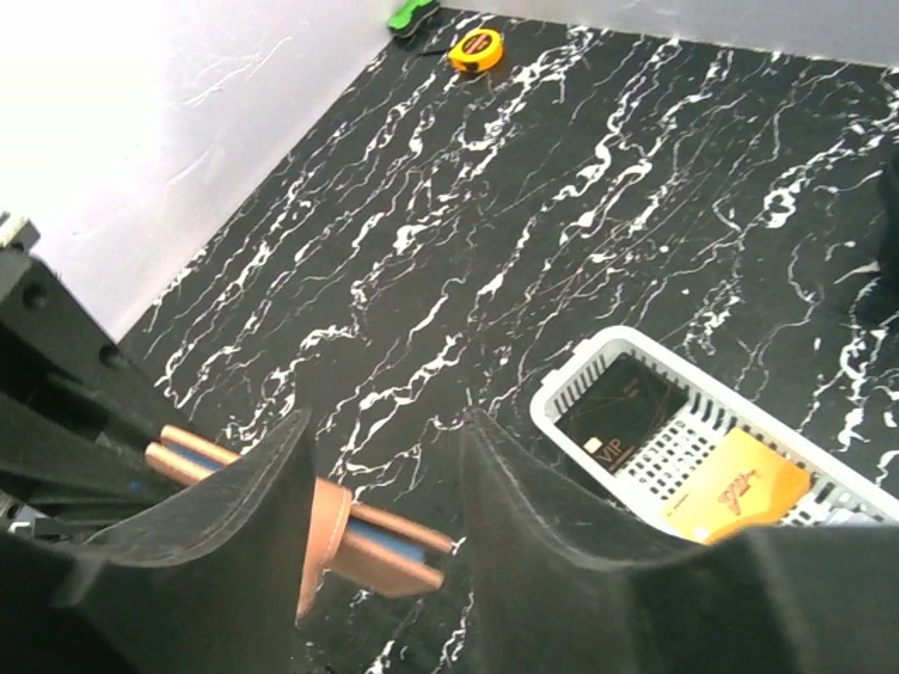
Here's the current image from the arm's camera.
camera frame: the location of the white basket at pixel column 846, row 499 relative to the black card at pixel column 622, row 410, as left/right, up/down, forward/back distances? Right by 11.1cm, down by 4.7cm and back by 8.3cm.
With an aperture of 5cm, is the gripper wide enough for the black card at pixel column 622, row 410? No.
